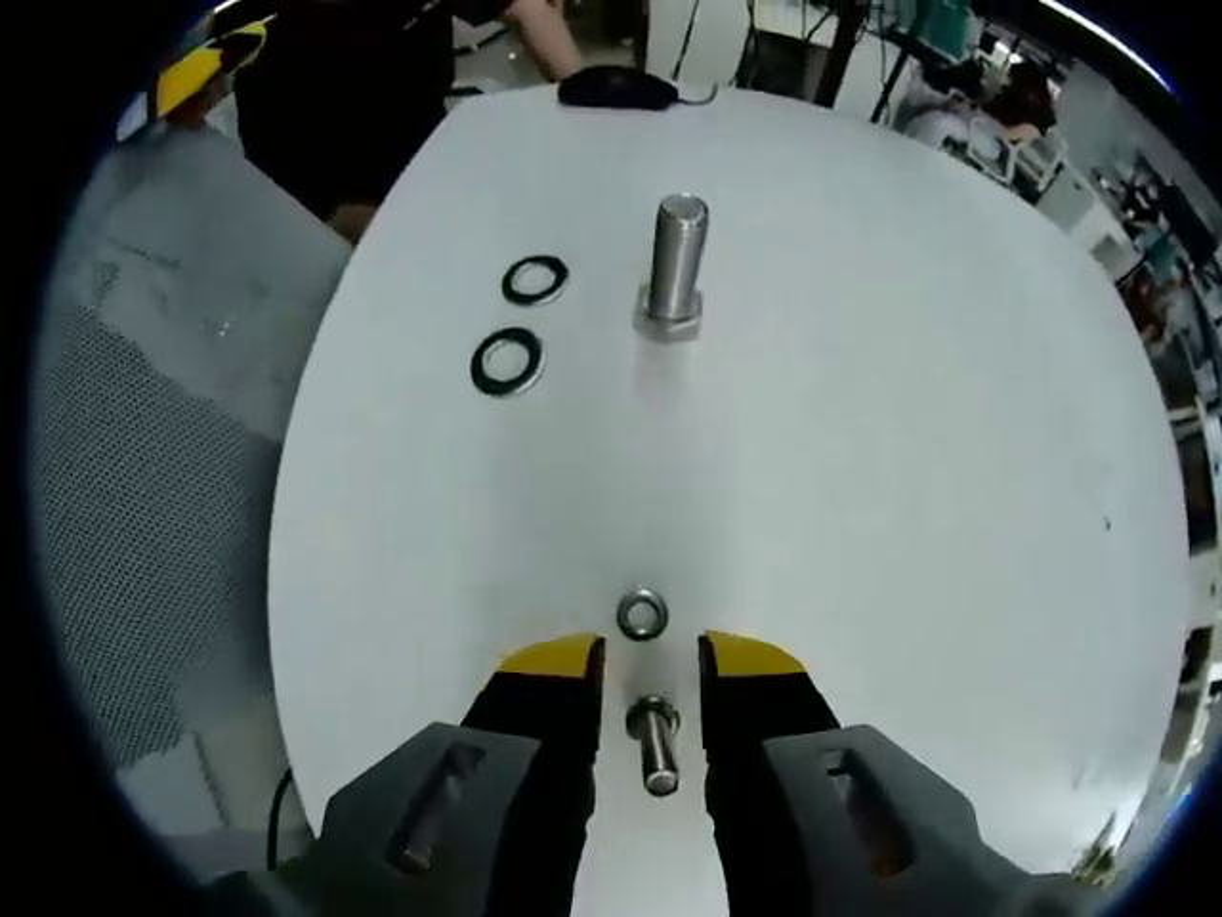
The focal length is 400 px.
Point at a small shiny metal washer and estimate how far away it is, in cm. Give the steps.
Pixel: (642, 614)
Edges: (617, 615), (667, 615)
Size in the image = 667 - 617 = 50 px
True size: about 1.9 cm
Distance from the camera = focal length * true size / size in the image = 400 * 1.9 / 50 = 15.2 cm
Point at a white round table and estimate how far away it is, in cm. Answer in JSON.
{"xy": [917, 440], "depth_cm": 17.1}
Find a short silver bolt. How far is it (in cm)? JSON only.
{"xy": [655, 738], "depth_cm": 10.4}
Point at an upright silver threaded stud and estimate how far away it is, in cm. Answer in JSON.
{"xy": [674, 262], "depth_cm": 14.0}
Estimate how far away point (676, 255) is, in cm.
13.7
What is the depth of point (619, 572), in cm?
15.2
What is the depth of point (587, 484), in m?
0.16
